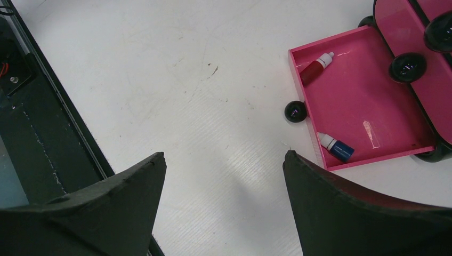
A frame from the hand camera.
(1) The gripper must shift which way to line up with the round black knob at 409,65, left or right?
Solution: Right
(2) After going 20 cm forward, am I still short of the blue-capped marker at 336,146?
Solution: No
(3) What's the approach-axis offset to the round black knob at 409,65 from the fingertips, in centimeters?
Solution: About 11 cm
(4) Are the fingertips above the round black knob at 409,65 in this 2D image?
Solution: No
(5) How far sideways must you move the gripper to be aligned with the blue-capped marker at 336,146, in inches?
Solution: Right 6 in
